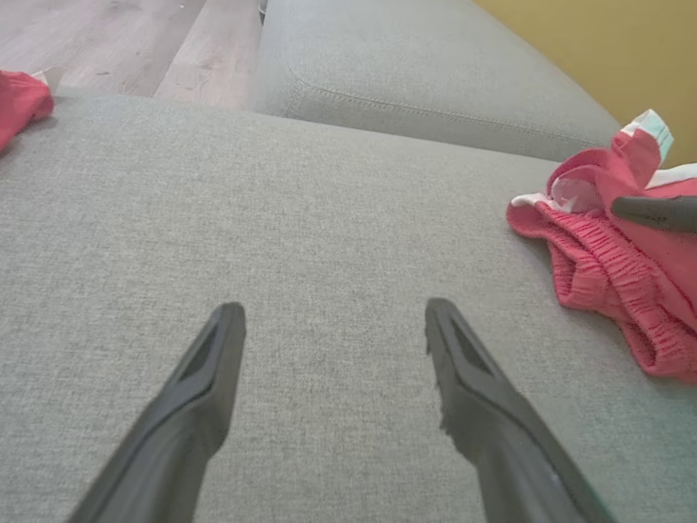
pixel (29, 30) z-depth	53 inches
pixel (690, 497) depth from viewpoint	7 inches
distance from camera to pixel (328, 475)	6 inches
